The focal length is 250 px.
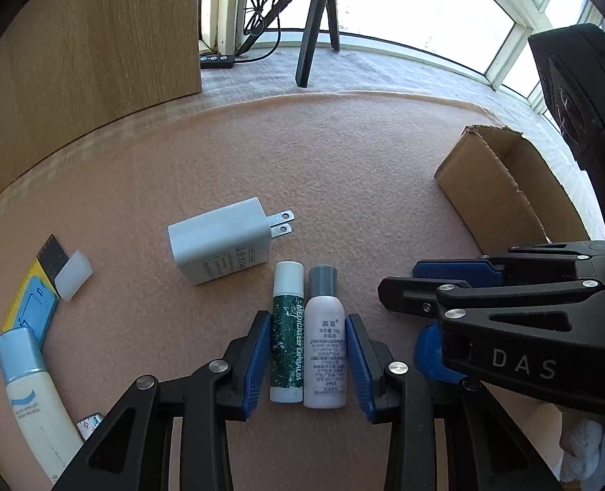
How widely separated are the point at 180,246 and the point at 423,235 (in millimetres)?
159

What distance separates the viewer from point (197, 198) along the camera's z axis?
15.5 cm

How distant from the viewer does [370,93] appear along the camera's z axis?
26.2 cm

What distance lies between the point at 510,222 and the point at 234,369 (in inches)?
7.67

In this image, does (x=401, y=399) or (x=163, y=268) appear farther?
(x=163, y=268)

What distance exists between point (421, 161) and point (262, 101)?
6.48 inches

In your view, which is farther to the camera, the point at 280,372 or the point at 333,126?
the point at 333,126

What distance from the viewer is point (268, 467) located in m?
0.089

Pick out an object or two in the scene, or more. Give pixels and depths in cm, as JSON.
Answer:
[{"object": "pink mat", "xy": [327, 171], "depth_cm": 18.3}]

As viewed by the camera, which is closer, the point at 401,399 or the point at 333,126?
the point at 401,399

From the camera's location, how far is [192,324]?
4.68 inches

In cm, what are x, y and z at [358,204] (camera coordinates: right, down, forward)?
(3.9, -2.9, 17.3)

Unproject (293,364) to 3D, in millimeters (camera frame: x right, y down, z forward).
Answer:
(-4, 53, 104)

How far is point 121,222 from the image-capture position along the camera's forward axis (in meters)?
0.138

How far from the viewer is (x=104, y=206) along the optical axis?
140 mm

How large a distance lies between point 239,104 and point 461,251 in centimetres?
23.4

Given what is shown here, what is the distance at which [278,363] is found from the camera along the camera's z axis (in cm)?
10.5

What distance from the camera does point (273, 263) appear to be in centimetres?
14.2
